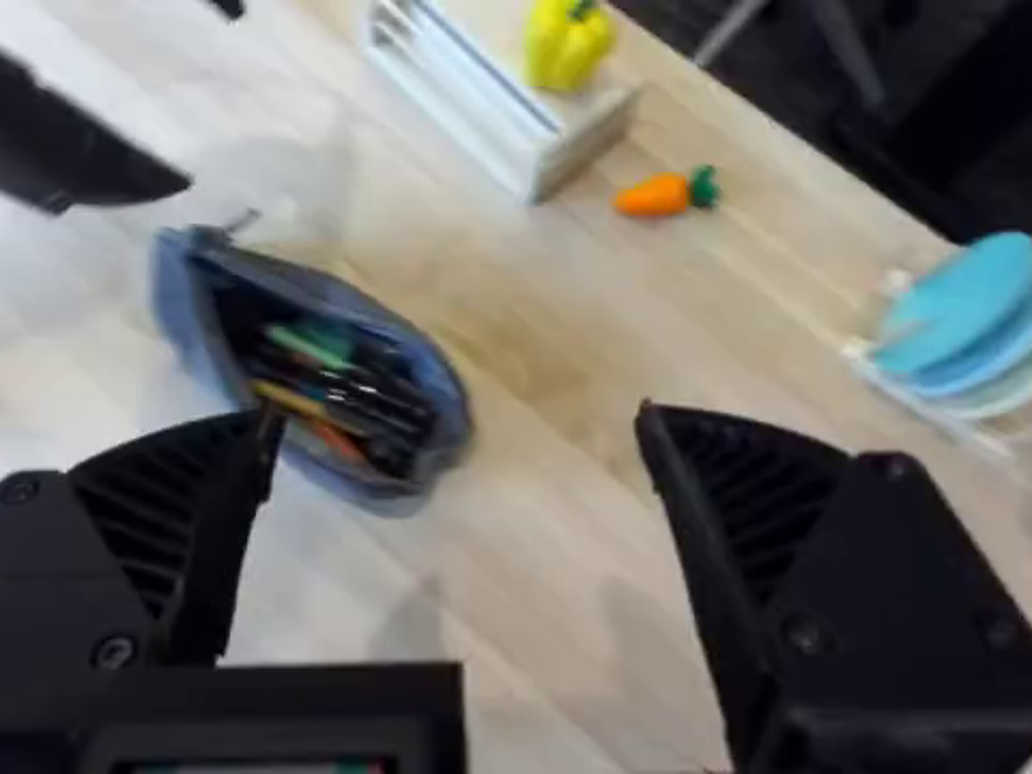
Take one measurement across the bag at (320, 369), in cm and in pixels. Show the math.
Physical size ≈ 23.1 cm
Edge pixels: (155, 241), (447, 468)
Size in the image = √((447 - 155)² + (468 - 241)²) = 370 px
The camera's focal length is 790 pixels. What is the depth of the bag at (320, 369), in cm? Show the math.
Distance = focal length · physical size / size in the image = 790 · 23.1 / 370 = 49.3 cm
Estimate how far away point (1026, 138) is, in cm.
177.1
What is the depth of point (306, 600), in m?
0.489
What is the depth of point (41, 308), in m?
0.542
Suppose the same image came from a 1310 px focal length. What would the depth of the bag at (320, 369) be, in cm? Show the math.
Distance = focal length · physical size / size in the image = 1310 · 23.1 / 370 = 81.8 cm
